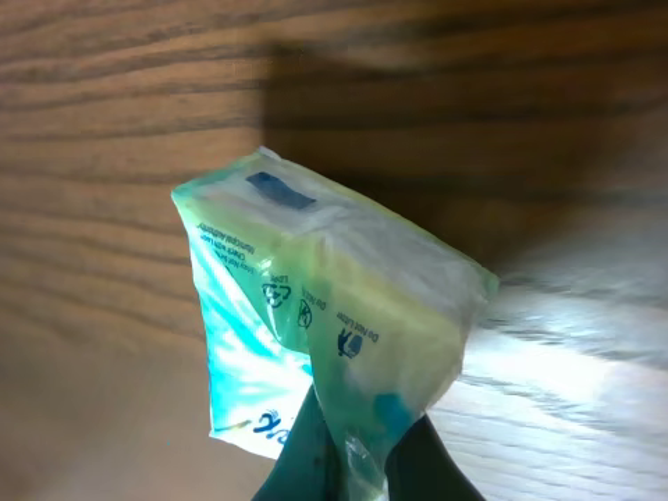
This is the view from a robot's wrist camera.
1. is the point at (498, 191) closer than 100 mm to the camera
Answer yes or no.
yes
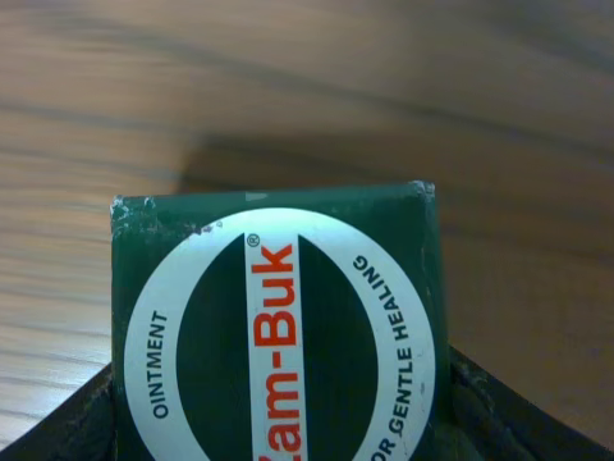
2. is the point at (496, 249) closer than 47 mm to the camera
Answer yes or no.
no
